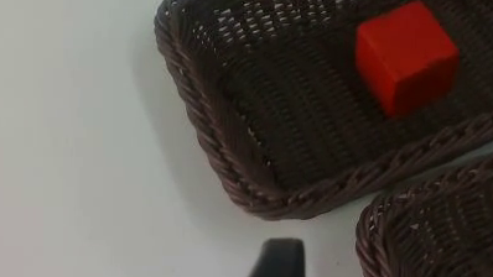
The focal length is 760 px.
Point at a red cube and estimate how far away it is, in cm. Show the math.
Pixel: (406, 56)
Edges: (384, 14), (430, 102)
Size in pixels = sqrt((430 - 384)^2 + (102 - 14)^2) = 99 px
Physical size: about 6.8 cm
Distance from the camera = focal length * physical size / size in pixels = 760 * 6.8 / 99 = 52.2 cm
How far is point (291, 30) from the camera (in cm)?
56.5
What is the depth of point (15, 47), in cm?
58.5
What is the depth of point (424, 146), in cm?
44.4
